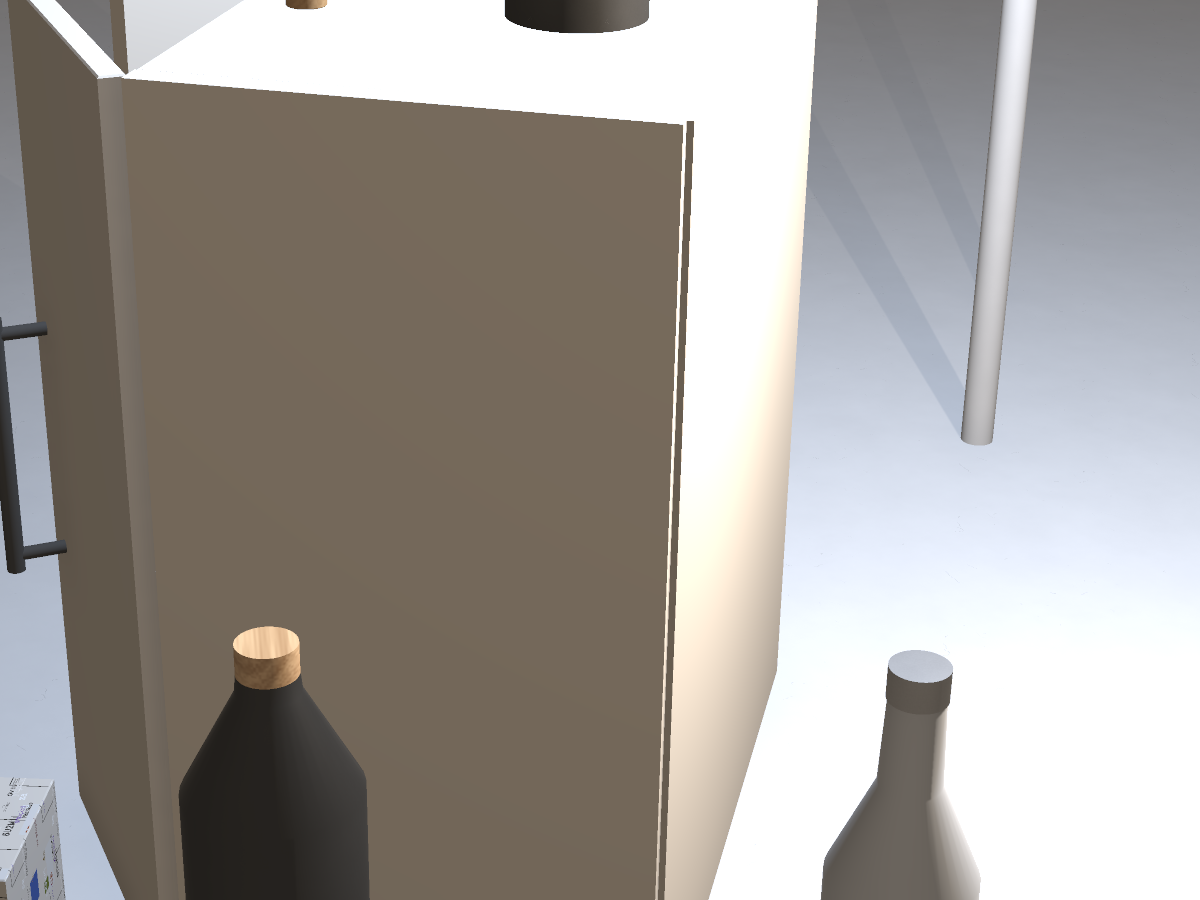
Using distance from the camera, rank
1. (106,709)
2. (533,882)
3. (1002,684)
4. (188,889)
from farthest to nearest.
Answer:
(1002,684) → (106,709) → (533,882) → (188,889)

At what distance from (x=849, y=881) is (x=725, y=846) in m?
0.37

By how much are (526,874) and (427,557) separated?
0.621 ft

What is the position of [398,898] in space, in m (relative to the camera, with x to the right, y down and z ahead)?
(-0.109, 0.242, 1.226)

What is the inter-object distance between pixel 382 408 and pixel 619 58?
0.680ft

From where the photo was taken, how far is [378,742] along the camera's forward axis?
1187 mm

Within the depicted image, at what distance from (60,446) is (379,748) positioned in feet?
0.95

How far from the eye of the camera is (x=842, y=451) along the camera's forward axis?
6.514ft

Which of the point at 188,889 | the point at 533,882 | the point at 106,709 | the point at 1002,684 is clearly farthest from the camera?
the point at 1002,684

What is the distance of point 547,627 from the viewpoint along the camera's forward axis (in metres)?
1.14

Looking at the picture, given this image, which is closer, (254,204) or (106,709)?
(254,204)

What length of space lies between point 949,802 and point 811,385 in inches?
41.92

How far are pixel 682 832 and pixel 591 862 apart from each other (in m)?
0.07

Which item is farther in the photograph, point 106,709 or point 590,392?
point 106,709

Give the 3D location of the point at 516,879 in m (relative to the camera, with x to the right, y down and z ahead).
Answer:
(-0.044, 0.228, 1.204)

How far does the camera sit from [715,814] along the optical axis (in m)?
1.38

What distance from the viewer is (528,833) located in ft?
3.90

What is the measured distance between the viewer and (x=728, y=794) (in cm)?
143.0

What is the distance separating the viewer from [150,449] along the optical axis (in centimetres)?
114.4

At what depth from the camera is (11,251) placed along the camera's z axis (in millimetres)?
2403

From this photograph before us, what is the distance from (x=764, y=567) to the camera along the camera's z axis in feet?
4.88

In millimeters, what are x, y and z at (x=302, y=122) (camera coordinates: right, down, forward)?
(-138, -152, 1053)

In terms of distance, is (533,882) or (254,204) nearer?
(254,204)
